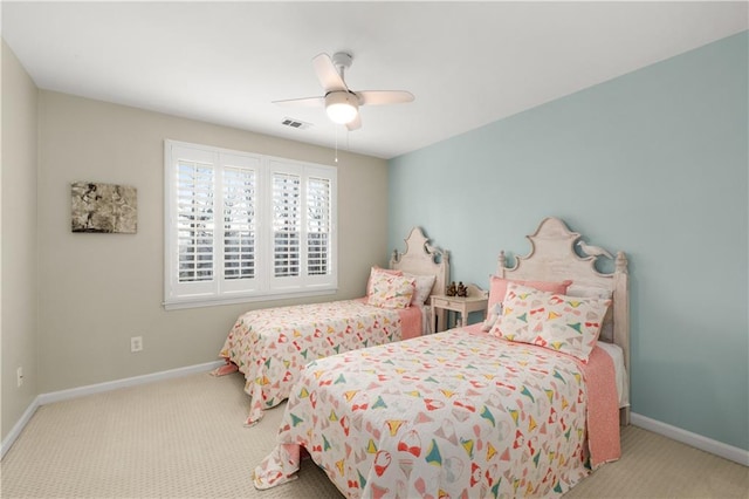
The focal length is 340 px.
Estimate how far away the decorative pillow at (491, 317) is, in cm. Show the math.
Opposite edges: (499, 302), (484, 332)
Physical size ~ 27.2 cm
Apparent size = sqrt((499 - 484)**2 + (332 - 302)**2) = 34 px
Distance = focal length * physical size / apparent size = 340 * 27.2 / 34 = 272.0 cm
